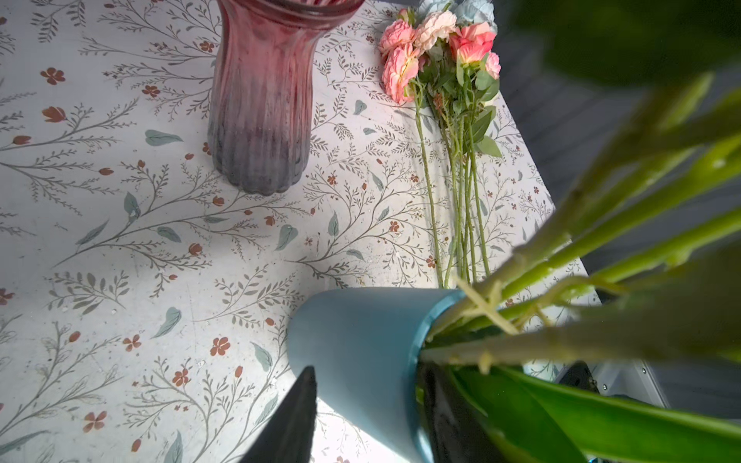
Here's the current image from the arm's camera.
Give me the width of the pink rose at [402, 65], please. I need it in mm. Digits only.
49
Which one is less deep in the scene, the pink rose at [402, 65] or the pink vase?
pink vase
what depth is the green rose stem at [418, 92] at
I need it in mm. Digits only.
434
